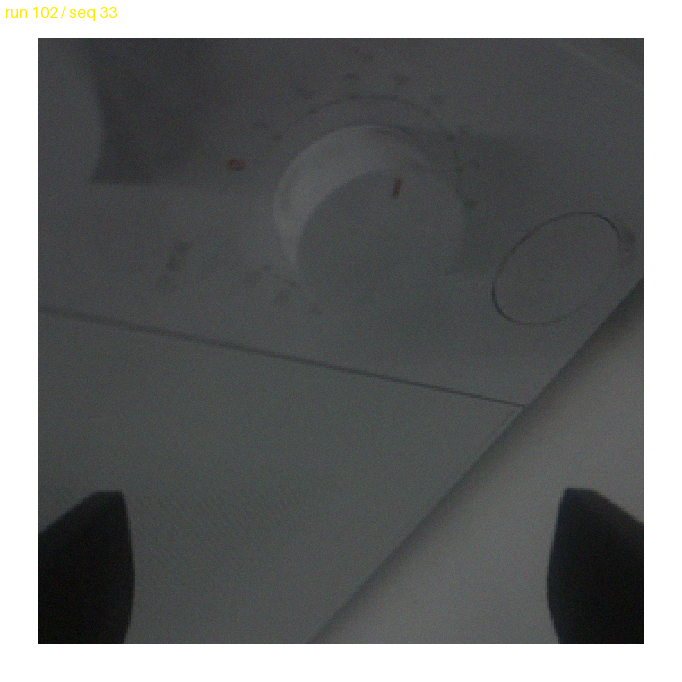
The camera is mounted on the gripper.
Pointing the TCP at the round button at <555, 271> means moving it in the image up.
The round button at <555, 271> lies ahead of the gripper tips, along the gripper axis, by 7.9 centimeters.
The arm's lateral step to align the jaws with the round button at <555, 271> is 5.8 centimeters to the right.
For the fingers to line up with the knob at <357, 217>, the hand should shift 0.5 centimeters to the right.
